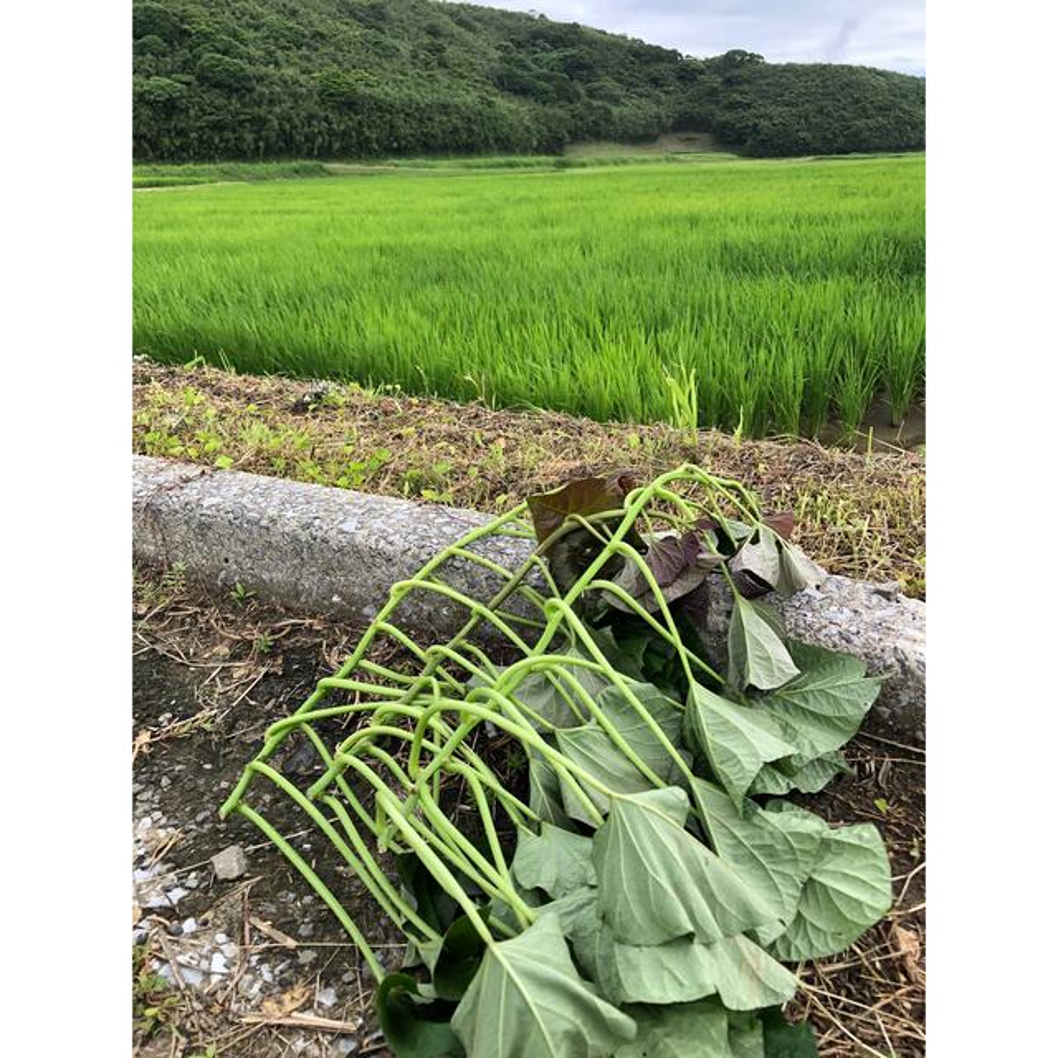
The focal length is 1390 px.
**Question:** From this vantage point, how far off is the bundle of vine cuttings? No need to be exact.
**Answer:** 1.0 m.

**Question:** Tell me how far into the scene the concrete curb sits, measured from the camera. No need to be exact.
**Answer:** 1.4 m.

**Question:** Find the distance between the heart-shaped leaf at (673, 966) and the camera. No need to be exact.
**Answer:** 0.9 m.

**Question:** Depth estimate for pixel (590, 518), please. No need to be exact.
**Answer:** 1.2 m.

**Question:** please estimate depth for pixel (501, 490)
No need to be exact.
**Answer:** 1.5 m.

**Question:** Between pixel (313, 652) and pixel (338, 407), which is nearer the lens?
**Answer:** Pixel (313, 652).

